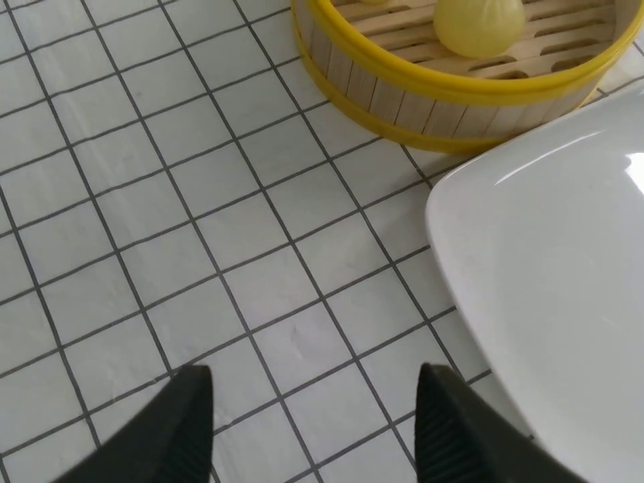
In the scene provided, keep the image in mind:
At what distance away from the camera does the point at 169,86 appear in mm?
393

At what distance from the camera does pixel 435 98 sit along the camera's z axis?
346 millimetres

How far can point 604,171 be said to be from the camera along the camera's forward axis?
38.8cm

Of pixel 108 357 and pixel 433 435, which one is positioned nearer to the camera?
pixel 433 435

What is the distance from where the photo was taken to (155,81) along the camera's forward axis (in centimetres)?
39.4

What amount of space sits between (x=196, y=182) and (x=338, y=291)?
0.110m

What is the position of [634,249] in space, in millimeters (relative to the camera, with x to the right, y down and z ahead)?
(185, 5, 371)

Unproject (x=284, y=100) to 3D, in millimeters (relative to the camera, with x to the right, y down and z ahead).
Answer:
(-24, -92, 396)

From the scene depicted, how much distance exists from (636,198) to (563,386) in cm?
13.2

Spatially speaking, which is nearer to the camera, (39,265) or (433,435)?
(433,435)

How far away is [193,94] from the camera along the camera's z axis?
0.392 m

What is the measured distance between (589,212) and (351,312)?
159mm

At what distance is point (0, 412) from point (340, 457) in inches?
7.02

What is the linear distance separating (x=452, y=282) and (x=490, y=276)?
0.111ft

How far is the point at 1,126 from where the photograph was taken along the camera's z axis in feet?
1.224

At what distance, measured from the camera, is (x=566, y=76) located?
347 millimetres

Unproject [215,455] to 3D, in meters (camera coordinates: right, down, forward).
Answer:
(-0.055, 0.110, 0.309)

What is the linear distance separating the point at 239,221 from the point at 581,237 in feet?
0.669

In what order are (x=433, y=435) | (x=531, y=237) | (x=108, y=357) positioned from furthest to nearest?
(x=531, y=237)
(x=108, y=357)
(x=433, y=435)

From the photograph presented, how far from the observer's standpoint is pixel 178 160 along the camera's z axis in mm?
373

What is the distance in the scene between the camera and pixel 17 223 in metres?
0.349

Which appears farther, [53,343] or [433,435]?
[53,343]

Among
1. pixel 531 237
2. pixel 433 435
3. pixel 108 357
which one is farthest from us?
pixel 531 237
